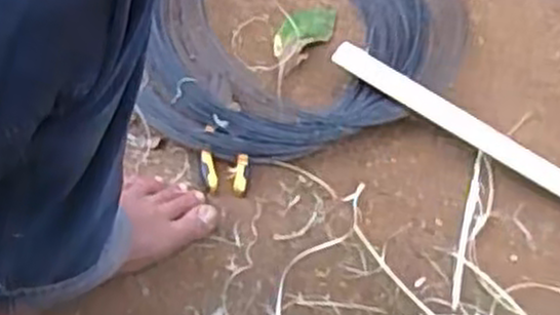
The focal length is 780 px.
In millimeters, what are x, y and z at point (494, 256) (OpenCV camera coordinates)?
(202, 92, 801)

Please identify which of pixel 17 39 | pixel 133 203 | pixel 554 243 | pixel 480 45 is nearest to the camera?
pixel 17 39

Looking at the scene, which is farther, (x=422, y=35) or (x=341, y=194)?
(x=422, y=35)

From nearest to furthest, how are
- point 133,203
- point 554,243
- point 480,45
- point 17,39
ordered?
point 17,39, point 133,203, point 554,243, point 480,45

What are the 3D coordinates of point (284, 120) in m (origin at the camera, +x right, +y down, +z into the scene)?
(0.004, -0.038, 0.817)

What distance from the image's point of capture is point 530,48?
0.928 metres

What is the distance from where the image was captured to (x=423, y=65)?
0.888 m

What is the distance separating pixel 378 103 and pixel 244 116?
141 mm

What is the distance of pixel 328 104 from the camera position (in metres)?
0.836

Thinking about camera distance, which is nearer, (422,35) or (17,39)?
(17,39)

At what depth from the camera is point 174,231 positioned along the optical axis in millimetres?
739

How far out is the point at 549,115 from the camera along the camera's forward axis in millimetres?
891

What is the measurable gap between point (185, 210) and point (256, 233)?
7.3 cm

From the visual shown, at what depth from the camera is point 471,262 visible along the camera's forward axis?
2.593ft

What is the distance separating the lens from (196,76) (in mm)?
842

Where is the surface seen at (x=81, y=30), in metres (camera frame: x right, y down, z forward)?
(-0.099, -0.063, 0.380)

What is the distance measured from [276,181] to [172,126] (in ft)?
0.388

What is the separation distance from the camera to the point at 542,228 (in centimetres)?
83.2

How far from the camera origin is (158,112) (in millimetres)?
796

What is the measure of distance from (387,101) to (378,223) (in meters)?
0.128

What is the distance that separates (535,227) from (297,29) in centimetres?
31.7

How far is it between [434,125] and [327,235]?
0.177m

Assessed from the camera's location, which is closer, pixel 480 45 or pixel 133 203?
pixel 133 203
